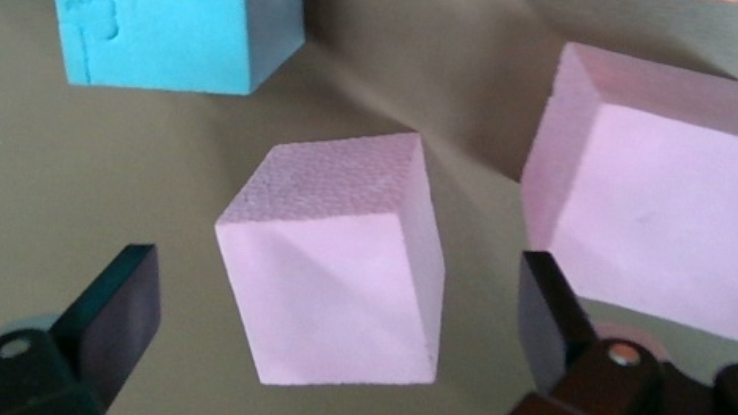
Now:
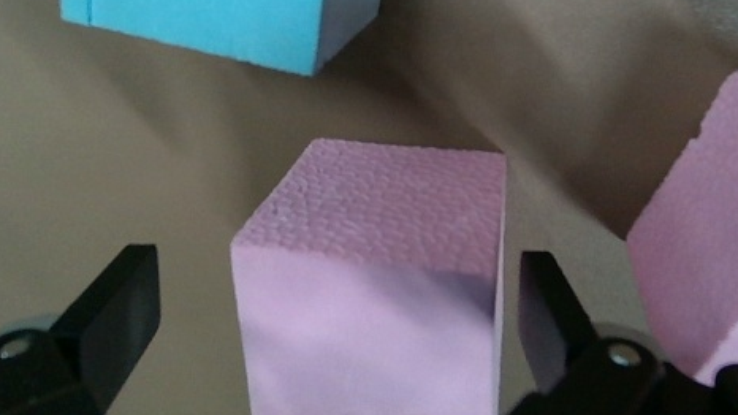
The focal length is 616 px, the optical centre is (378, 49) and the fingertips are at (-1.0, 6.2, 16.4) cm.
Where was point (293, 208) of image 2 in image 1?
[259, 195]
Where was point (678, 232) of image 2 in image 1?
[542, 165]
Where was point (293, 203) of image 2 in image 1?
[259, 192]
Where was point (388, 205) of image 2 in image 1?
[328, 181]
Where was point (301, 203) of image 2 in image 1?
[265, 191]
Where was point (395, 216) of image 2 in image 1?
[332, 187]
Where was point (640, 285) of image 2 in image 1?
[527, 210]
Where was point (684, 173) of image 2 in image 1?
[546, 123]
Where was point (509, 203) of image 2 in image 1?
[428, 169]
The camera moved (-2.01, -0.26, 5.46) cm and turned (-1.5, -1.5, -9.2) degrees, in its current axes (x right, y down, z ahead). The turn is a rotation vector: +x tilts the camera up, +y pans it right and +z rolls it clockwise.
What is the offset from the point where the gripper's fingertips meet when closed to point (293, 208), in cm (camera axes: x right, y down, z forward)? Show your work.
Match in image 1: (259, 195)
Lens distortion: small
With the camera's turn undone = (259, 195) rotated by (1.5, 1.5, 9.2) degrees = (256, 158)
Disparity in y = 158 - 208 = -50 px
Pixels from centre = 158 - 49 = 109 px
Depth = (focal length * move down - pixels from centre * move ahead) / disparity = (616 * (-0.26) - 109 * 5.46) / (-50) = (-160.16 - 595.14) / (-50) = -755.3 / (-50) = 15.1 cm
Right of the camera = (x - centre x) * depth / focal length = (293 - 378) * 15.1 / 616 = -2.1 cm
Down from the camera = (y - centre y) * depth / focal length = (208 - 49) * 15.1 / 616 = 3.9 cm
Offset = (right, down, depth) - fingertips = (-2.1, 3.9, 15.1) - (-1.0, 6.2, 16.4) = (-1.1, -2.3, -1.3) cm
Would the fingertips close on that exact spot? no
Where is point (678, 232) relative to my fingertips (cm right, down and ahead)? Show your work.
Match in image 1: (542, 165)
Lens distortion: small
With the camera's turn undone = (542, 165) rotated by (1.5, 1.5, 9.2) degrees = (539, 175)
Disparity in x = 539 - 678 = -139 px
Pixels from centre = 539 - 378 = 161 px
Depth = (focal length * move right - pixels from centre * move ahead) / disparity = (616 * (-2.01) - 161 * 5.46) / (-139) = (-1238.16 - 879.06) / (-139) = -2117.22 / (-139) = 15.2 cm
Right of the camera = (x - centre x) * depth / focal length = (678 - 378) * 15.2 / 616 = 7.4 cm
Down from the camera = (y - centre y) * depth / focal length = (232 - 49) * 15.2 / 616 = 4.5 cm
Offset = (right, down, depth) - fingertips = (7.4, 4.5, 15.2) - (-1.0, 6.2, 16.4) = (8.4, -1.7, -1.2) cm
Would the fingertips close on that exact spot? no
